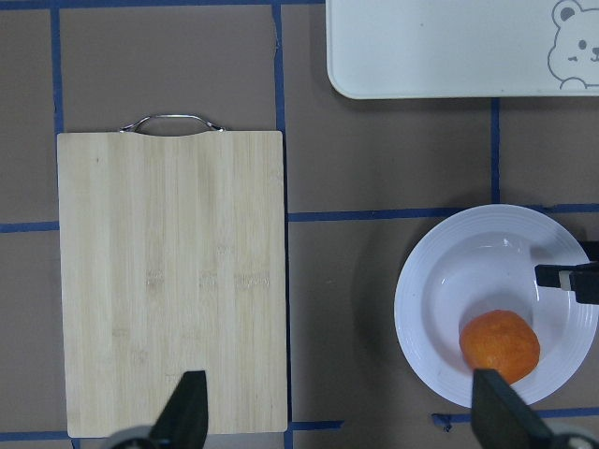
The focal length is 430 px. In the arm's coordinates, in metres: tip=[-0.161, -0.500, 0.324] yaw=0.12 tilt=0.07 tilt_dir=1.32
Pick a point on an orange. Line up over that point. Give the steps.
Orange: pixel (498, 340)
Going straight down, the gripper lands at: (305, 267)
Error right in the image ≈ 0.189 m
Error up in the image ≈ -0.069 m
Image right, in the arm's axes = (cos(yaw), sin(yaw)) = (cos(0.12), sin(0.12)) = (0.993, 0.120)
Image up, in the arm's axes = (-sin(yaw), cos(yaw)) = (-0.120, 0.993)
Move = error right × image right + error up × image up = 0.189 × (0.993, 0.120) + (-0.069) × (-0.120, 0.993) = (0.196, -0.046) m
New position = tip + move = (-0.161, -0.500) + (0.196, -0.046) = (0.035, -0.546) m
Distance to move = √(0.196² + (-0.046)²) = 0.201 m
Lined up before moving (within 0.02 m)? 0.201 ≥ 0.02, so no
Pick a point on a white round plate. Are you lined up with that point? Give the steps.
White round plate: pixel (471, 267)
Going straight down, the gripper lands at: (305, 267)
Error right in the image ≈ 0.186 m
Error up in the image ≈ -0.002 m
Image right, in the arm's axes = (cos(yaw), sin(yaw)) = (cos(0.12), sin(0.12)) = (0.993, 0.120)
Image up, in the arm's axes = (-sin(yaw), cos(yaw)) = (-0.120, 0.993)
Move = error right × image right + error up × image up = 0.186 × (0.993, 0.120) + (-0.002) × (-0.120, 0.993) = (0.185, 0.020) m
New position = tip + move = (-0.161, -0.500) + (0.185, 0.020) = (0.024, -0.480) m
Distance to move = √(0.185² + 0.020²) = 0.186 m
Lined up (within 0.02 m)? 0.186 ≥ 0.02, so no
